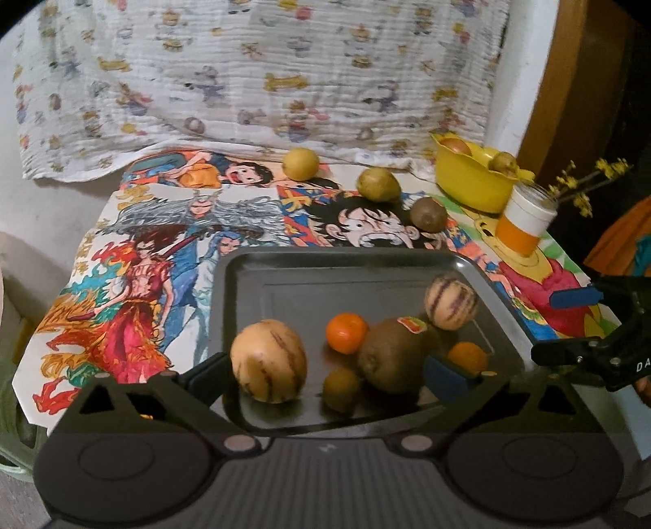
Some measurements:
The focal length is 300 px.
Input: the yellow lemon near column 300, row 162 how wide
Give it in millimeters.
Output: about 60 mm
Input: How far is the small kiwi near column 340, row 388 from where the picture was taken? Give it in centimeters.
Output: about 19.1 cm
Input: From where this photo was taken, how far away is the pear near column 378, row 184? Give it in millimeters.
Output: about 429 mm
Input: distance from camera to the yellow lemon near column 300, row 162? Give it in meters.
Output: about 0.449 m
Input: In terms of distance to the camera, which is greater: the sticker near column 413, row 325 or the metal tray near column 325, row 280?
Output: the metal tray
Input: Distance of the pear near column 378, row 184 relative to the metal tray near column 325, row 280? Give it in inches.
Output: about 8.1 in
